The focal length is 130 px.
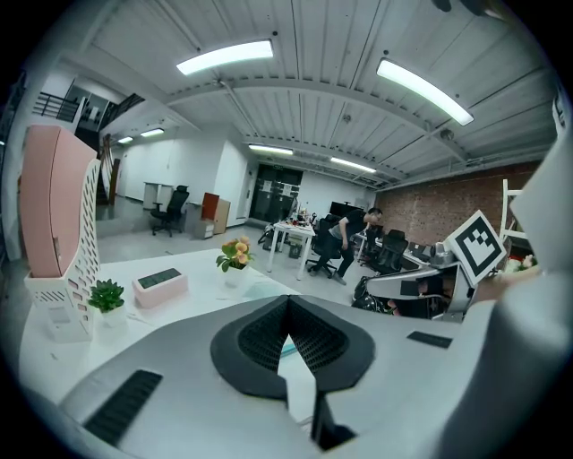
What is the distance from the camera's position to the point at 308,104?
1844 mm

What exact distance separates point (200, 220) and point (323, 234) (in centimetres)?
251.6

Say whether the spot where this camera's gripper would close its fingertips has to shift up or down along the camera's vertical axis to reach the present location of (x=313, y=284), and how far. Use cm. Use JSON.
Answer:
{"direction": "down", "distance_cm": 79.8}

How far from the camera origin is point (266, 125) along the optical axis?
2.750m

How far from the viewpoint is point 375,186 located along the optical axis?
4284 mm

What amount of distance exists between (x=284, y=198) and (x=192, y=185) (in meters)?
2.982

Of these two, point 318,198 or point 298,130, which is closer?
point 298,130

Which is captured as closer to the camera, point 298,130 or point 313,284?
point 313,284

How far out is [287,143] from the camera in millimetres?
3322

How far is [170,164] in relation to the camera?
287.2 cm

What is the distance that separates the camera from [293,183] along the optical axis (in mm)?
4736

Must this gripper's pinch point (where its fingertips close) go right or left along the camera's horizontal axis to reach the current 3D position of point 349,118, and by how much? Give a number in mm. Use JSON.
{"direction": "right", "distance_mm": 1105}

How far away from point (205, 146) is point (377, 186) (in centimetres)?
558.3

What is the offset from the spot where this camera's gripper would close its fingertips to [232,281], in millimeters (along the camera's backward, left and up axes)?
(-269, 175, -105)

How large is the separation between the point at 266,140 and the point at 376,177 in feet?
11.635

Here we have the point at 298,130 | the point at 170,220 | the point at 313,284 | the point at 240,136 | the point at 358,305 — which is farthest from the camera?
the point at 240,136

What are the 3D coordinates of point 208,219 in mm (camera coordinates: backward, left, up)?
(-2940, 1877, 234)

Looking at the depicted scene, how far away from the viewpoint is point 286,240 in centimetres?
356.8

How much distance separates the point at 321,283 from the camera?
204.9cm

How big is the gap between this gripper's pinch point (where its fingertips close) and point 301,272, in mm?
1981

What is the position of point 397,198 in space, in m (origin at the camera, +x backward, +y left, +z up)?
(-3.389, -3.327, 0.924)

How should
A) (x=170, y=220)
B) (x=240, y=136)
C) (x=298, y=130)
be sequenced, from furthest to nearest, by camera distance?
(x=240, y=136), (x=298, y=130), (x=170, y=220)

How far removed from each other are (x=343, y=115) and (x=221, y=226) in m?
3.659

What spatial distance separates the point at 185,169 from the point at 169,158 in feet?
2.719

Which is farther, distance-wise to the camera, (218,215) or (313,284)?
(218,215)

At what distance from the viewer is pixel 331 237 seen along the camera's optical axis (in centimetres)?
211.5

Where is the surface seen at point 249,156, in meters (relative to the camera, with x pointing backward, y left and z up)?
(-4.185, 1.287, 2.470)
